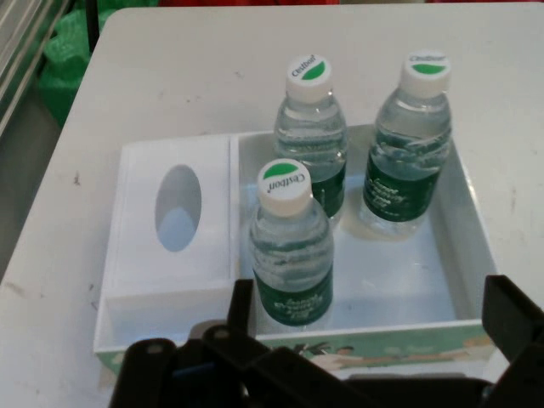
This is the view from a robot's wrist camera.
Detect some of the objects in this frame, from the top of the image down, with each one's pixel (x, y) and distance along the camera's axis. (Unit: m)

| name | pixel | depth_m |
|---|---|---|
| green plastic bag | [67, 53] | 0.769 |
| clear plastic water bottle | [310, 127] | 0.378 |
| clear plastic water bottle | [409, 151] | 0.383 |
| clear plastic water bottle | [291, 240] | 0.320 |
| white storage box | [417, 298] | 0.449 |

